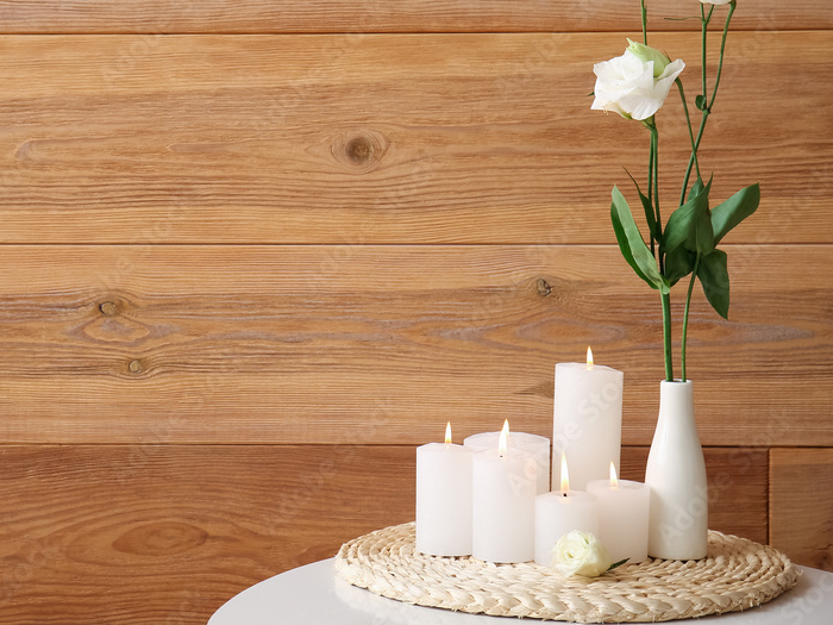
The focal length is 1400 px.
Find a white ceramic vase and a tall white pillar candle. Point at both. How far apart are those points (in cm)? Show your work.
White ceramic vase: pixel (677, 479), depth: about 130.9 cm
Tall white pillar candle: pixel (587, 418), depth: about 133.9 cm
Difference across the image: about 9.4 cm
Depth difference = 133.9 - 130.9 = 3.0 cm
Total distance = sqrt(difference across the image^2 + depth difference^2) = sqrt(9.4^2 + 3.0^2) = 9.9 cm
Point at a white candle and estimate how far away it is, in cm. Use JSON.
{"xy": [444, 498], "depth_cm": 131.4}
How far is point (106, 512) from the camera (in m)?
1.570
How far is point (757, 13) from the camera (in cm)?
155.1
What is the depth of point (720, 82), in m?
1.557
